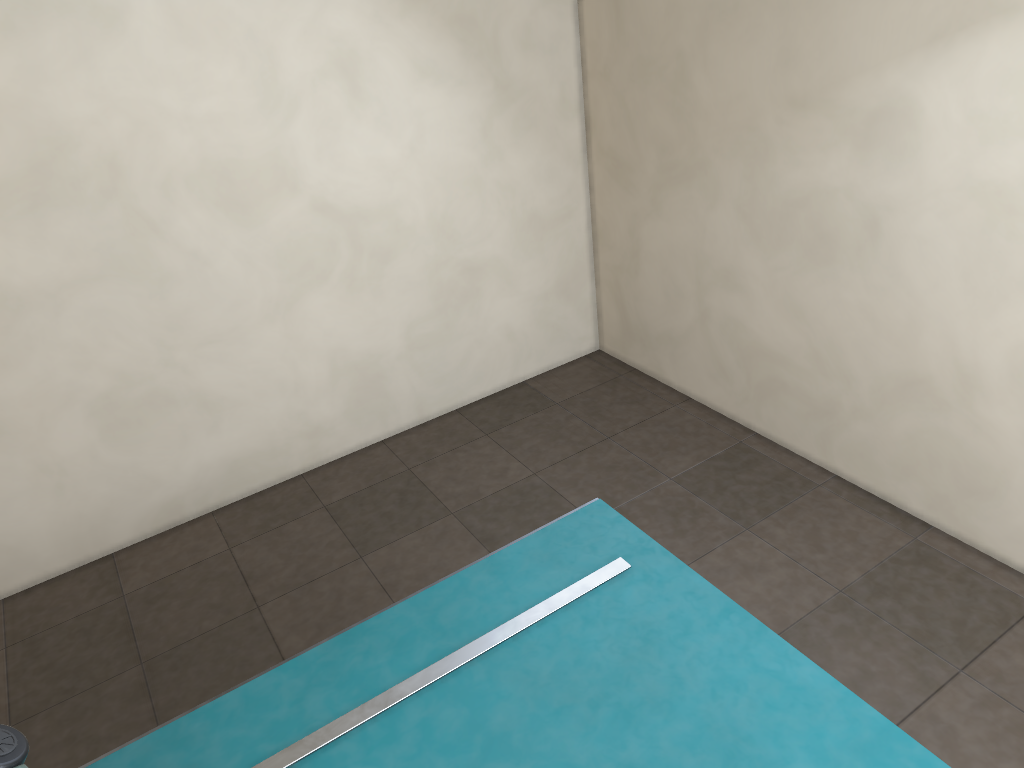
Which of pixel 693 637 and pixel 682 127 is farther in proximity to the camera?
pixel 682 127

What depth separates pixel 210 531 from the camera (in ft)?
10.387

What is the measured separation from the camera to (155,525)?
3.172 m

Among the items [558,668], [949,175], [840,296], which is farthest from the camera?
[840,296]

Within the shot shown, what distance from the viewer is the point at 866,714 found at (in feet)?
4.009

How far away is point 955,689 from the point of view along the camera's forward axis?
216.0 centimetres

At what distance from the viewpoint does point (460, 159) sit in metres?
3.310

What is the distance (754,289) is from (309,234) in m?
1.785

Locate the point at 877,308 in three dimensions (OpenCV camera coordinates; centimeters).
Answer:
(123.7, -25.6, 260.4)

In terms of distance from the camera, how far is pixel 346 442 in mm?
3523

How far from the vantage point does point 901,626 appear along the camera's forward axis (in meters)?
2.366

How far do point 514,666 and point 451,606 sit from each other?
0.202 m

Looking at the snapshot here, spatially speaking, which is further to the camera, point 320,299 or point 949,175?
point 320,299

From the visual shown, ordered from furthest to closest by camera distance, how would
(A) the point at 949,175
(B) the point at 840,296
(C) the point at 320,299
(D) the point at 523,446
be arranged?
(D) the point at 523,446
(C) the point at 320,299
(B) the point at 840,296
(A) the point at 949,175

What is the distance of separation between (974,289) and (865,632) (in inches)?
42.84

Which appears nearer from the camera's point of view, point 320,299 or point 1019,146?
point 1019,146

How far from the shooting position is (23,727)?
7.904ft

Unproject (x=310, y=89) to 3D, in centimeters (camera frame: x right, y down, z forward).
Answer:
(-75.2, -110.0, 287.2)

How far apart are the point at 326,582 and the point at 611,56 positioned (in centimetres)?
243.5

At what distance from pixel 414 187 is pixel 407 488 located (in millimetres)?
1273

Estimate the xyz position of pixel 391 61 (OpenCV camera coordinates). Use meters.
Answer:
(-0.469, -1.256, 2.997)

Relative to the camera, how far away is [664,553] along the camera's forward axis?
62.46 inches

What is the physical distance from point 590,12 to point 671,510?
211.9 cm
